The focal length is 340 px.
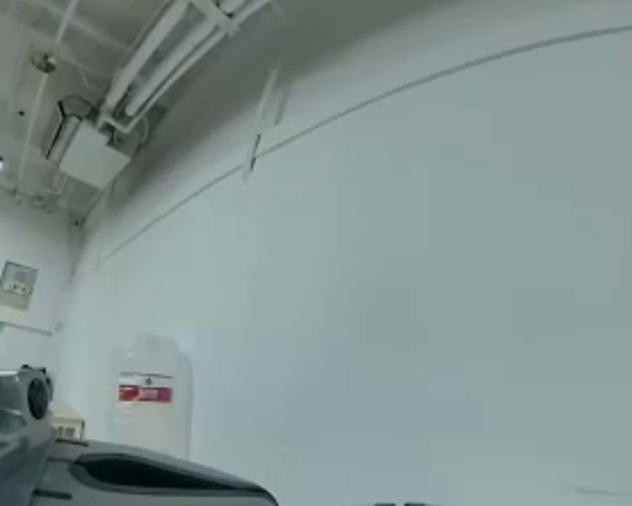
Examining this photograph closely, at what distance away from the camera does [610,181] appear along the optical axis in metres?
0.548

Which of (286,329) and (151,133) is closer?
(286,329)

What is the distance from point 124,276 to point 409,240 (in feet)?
7.341

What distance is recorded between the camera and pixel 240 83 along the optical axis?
227.9 centimetres

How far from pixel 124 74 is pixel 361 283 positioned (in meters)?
2.222

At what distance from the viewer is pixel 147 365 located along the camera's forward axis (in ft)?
3.977

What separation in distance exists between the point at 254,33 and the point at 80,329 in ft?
9.594

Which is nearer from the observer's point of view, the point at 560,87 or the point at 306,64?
the point at 560,87

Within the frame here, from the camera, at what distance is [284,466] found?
32.25 inches

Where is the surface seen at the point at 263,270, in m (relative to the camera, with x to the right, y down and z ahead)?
(-0.184, 0.057, 1.223)

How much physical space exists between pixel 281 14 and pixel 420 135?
209.8 cm

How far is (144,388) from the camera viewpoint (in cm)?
116.4

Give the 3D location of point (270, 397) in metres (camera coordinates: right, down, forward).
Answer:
(-0.146, 0.414, 0.955)

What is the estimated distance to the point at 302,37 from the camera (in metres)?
1.959

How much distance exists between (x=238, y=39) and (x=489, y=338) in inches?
117.67

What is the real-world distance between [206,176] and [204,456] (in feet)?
4.687

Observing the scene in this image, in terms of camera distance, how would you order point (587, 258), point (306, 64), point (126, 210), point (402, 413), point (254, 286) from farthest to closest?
point (126, 210) > point (306, 64) > point (254, 286) > point (402, 413) > point (587, 258)

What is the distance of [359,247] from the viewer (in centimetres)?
95.3

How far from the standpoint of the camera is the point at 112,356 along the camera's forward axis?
4.015ft

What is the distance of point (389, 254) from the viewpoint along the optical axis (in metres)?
0.868

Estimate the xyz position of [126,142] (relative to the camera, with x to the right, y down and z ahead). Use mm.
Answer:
(-1719, -1027, 3083)

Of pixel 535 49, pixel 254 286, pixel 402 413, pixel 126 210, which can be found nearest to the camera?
pixel 402 413
